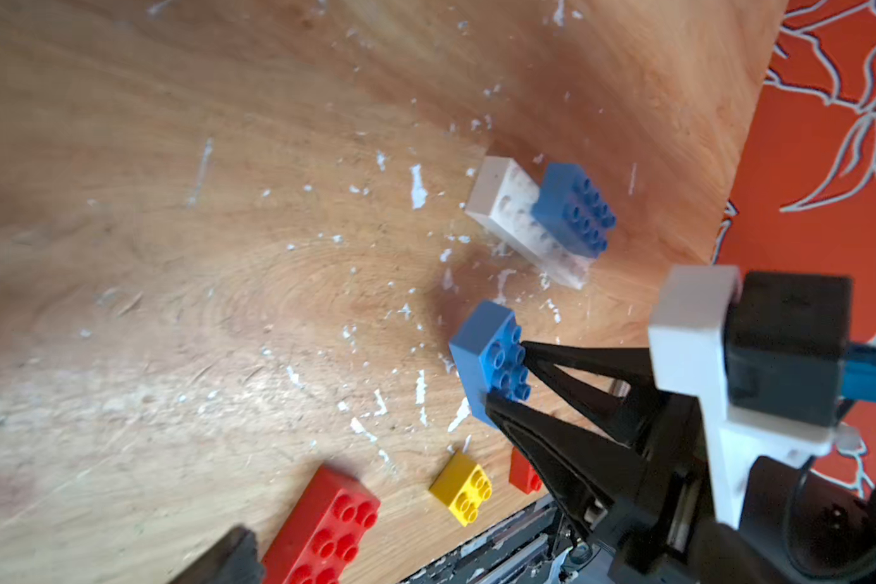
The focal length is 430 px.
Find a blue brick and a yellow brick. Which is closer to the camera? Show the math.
Blue brick: pixel (487, 352), depth ≈ 21.2 cm
Yellow brick: pixel (463, 484), depth ≈ 26.7 cm
Comparison: 21.2 < 26.7
Answer: blue brick
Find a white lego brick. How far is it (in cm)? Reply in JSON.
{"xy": [505, 194], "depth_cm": 22.4}
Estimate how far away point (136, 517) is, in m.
0.150
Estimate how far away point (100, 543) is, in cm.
14.4
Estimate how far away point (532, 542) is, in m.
0.429
